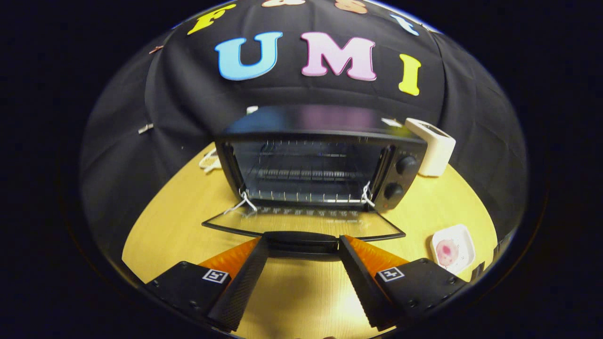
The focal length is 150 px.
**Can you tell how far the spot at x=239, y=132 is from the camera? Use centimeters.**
20 centimeters

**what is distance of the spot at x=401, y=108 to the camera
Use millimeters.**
675 millimeters

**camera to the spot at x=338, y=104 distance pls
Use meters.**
0.66 meters

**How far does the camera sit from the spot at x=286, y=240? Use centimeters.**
15 centimeters

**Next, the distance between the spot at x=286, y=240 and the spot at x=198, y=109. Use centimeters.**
82 centimeters

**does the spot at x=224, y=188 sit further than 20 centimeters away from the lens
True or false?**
True

